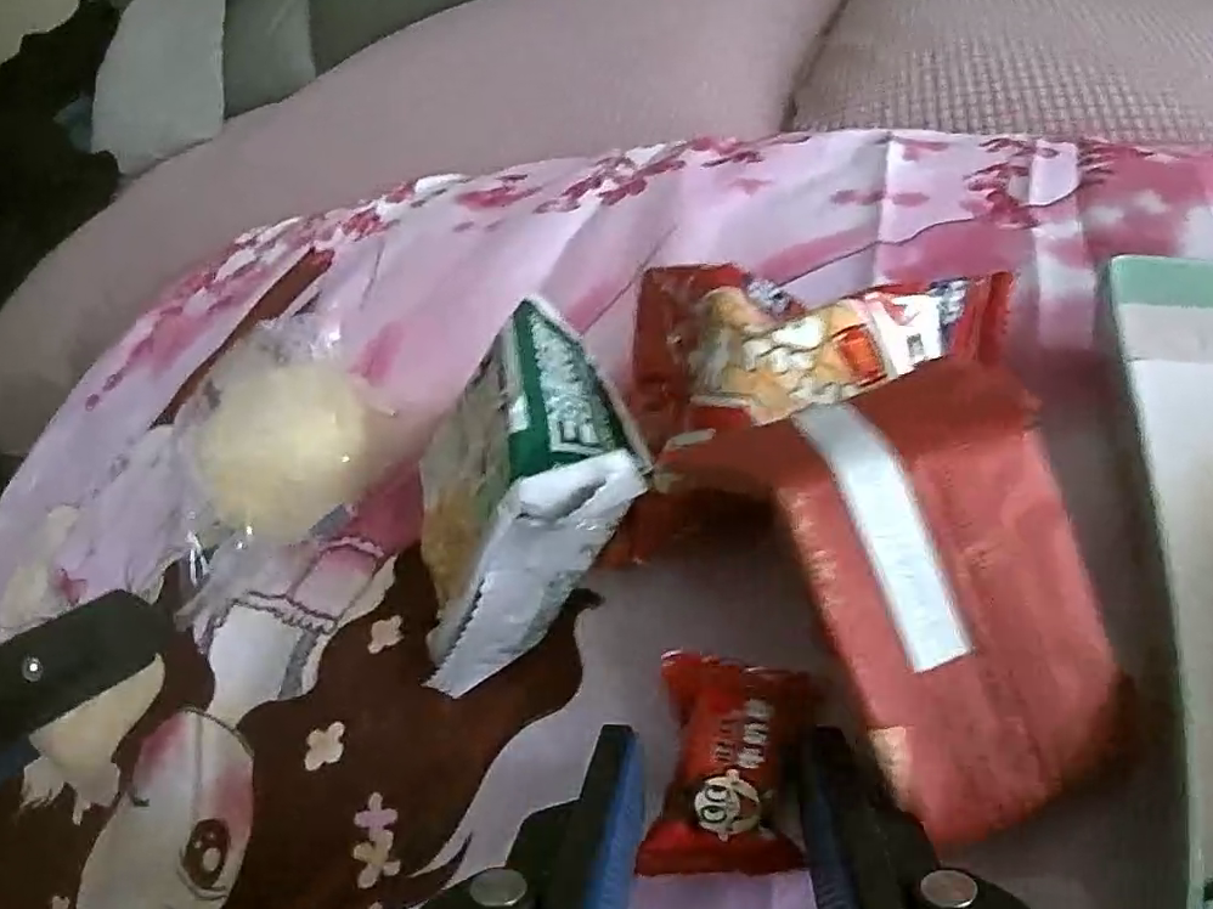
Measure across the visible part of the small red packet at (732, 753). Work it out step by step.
Physical size ≈ 3.5 cm
Edges: (717, 871), (744, 666)
Size in pixels = √((744 - 717)² + (871 - 666)²) = 207 px
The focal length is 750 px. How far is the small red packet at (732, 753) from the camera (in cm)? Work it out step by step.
Distance = focal length · physical size / size in pixels = 750 · 3.5 / 207 = 12.7 cm
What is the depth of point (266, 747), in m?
0.159
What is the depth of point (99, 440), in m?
0.267
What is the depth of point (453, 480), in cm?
15.2
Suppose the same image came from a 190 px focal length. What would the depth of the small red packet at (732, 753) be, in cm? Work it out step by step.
Distance = focal length · physical size / size in pixels = 190 · 3.5 / 207 = 3.2 cm
